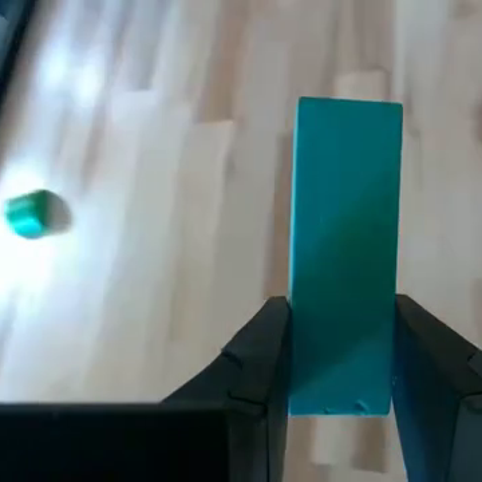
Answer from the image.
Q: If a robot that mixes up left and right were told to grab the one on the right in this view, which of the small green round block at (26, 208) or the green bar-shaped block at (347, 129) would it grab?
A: The small green round block.
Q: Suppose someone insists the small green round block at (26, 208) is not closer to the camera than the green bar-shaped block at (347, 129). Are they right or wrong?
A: Right.
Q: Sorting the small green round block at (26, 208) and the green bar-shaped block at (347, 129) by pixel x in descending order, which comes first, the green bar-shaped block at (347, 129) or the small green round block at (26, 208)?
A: The green bar-shaped block.
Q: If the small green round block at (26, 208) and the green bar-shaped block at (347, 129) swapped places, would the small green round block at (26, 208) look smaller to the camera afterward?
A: No.
